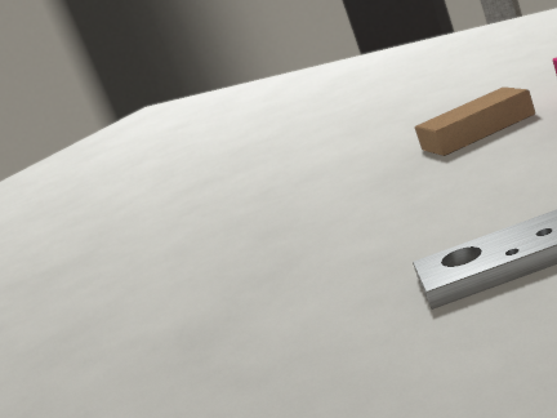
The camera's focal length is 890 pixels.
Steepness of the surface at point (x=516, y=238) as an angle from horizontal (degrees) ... 0
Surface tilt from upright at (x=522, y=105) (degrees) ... 0
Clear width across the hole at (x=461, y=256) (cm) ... 1.8
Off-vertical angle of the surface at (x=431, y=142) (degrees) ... 0
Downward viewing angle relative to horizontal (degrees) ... 16
